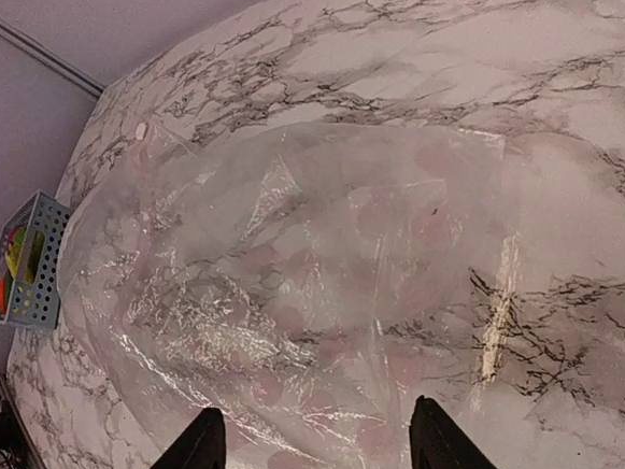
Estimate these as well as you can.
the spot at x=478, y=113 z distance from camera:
20.9 cm
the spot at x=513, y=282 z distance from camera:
16.7 cm
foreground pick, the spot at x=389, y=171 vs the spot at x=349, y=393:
the spot at x=349, y=393
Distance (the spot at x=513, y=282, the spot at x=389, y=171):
10.4 cm
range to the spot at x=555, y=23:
19.4 cm
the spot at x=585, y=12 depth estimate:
18.2 cm
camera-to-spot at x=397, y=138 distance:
23.6 cm
